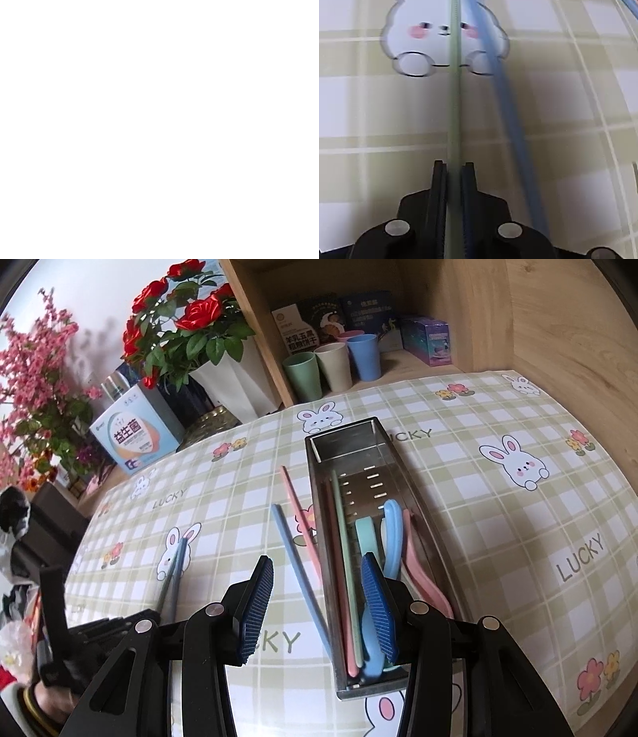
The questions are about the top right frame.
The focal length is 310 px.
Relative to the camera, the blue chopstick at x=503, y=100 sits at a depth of 15.6 centimetres.
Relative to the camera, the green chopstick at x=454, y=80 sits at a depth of 15.3 centimetres.
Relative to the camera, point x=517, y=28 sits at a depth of 17.8 centimetres.
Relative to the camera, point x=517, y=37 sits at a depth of 17.5 centimetres.
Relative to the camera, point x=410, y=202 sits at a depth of 9.8 centimetres.
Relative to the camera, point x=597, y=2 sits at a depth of 21.2 centimetres.
